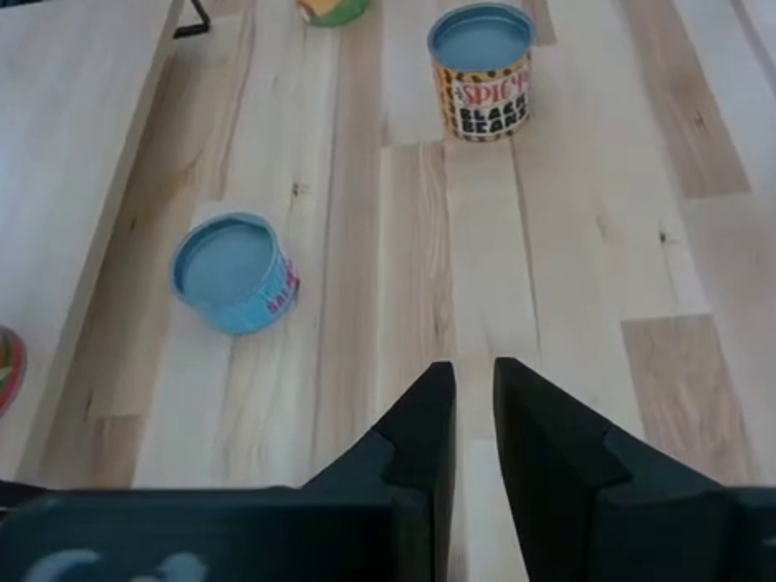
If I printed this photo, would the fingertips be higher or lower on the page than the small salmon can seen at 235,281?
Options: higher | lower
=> lower
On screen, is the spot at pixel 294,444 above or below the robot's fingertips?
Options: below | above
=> below
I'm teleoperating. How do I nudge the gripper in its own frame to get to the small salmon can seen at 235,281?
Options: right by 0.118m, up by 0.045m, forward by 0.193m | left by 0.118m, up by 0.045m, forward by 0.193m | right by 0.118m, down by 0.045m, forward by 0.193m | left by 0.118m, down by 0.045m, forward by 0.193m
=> left by 0.118m, down by 0.045m, forward by 0.193m
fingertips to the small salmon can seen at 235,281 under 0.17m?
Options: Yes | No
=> No
